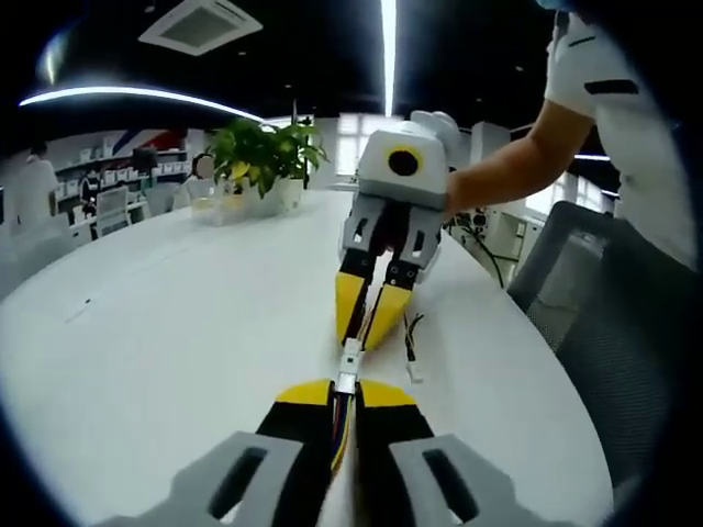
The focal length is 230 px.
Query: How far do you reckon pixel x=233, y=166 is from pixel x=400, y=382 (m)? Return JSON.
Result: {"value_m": 0.617}
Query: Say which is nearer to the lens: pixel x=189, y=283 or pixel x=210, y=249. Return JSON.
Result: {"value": "pixel x=189, y=283"}
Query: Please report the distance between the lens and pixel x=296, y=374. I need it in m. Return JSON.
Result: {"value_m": 0.150}
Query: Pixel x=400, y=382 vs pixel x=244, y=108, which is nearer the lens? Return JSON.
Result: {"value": "pixel x=400, y=382"}
